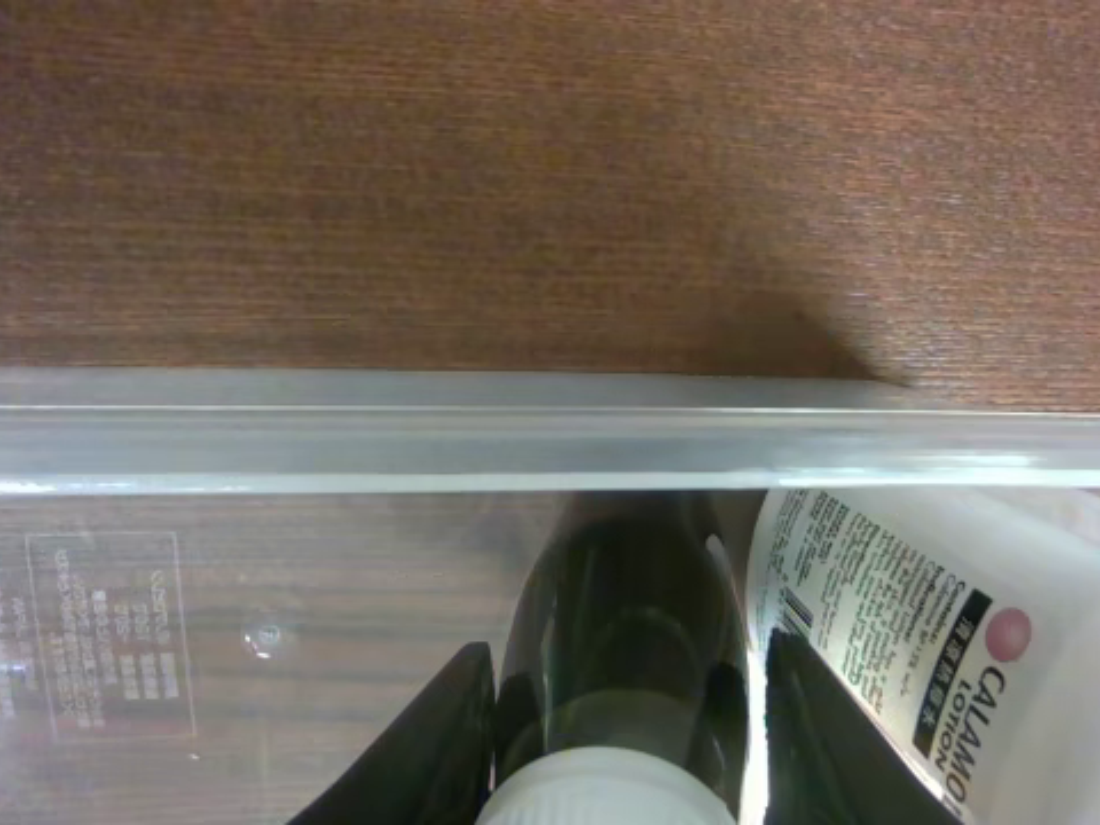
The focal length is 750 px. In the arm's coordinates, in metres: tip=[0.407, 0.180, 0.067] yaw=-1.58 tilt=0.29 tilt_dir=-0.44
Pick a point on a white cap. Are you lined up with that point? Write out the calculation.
White cap: pixel (590, 787)
Spot straight below the gripper: (599, 683)
Offset right in the picture ≈ -0.004 m
Offset up in the picture ≈ 0.006 m (measured in the arm's xy plane; from this camera angle, the point appears below the landing spot)
Picture right, in the arm's axes = (cos(yaw), sin(yaw)) = (cos(-1.58), sin(-1.58)) = (-0.009, -1.000)
Picture up, in the arm's axes = (-sin(yaw), cos(yaw)) = (1.000, -0.009)
Move = offset right * picture right + offset up * picture up = -0.004 * (-0.009, -1.000) + 0.006 * (1.000, -0.009) = (0.006, 0.004) m
New position = tip + move = (0.407, 0.180) + (0.006, 0.004) = (0.413, 0.184) m
Distance to move = sqrt(0.006^2 + 0.004^2) = 0.007 m
Lined up (within 0.02 m)? 0.007 < 0.02, so yes
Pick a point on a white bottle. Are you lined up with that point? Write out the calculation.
White bottle: pixel (1073, 690)
Spot straight below the gripper: (599, 683)
Offset right in the picture ≈ 0.050 m
Offset up in the picture ≈ 0.007 m
Picture right, in the arm's axes = (cos(yaw), sin(yaw)) = (cos(-1.58), sin(-1.58)) = (-0.009, -1.000)
Picture up, in the arm's axes = (-sin(yaw), cos(yaw)) = (1.000, -0.009)
Move = offset right * picture right + offset up * picture up = 0.050 * (-0.009, -1.000) + 0.007 * (1.000, -0.009) = (0.007, -0.050) m
New position = tip + move = (0.407, 0.180) + (0.007, -0.050) = (0.414, 0.130) m
Distance to move = sqrt(0.007^2 + (-0.050)^2) = 0.050 m
Lined up (within 0.02 m)? 0.050 >= 0.02, so no
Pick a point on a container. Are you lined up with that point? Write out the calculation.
Container: pixel (310, 514)
Spot straight below the gripper: (599, 683)
Offset right in the picture ≈ -0.055 m
Offset up in the picture ≈ 0.000 m
Picture right, in the arm's axes = (cos(yaw), sin(yaw)) = (cos(-1.58), sin(-1.58)) = (-0.009, -1.000)
Picture up, in the arm's axes = (-sin(yaw), cos(yaw)) = (1.000, -0.009)
Move = offset right * picture right + offset up * picture up = -0.055 * (-0.009, -1.000) + 0.000 * (1.000, -0.009) = (0.000, 0.055) m
New position = tip + move = (0.407, 0.180) + (0.000, 0.055) = (0.407, 0.235) m
Distance to move = sqrt(0.000^2 + 0.055^2) = 0.055 m
Lined up (within 0.02 m)? 0.055 >= 0.02, so no
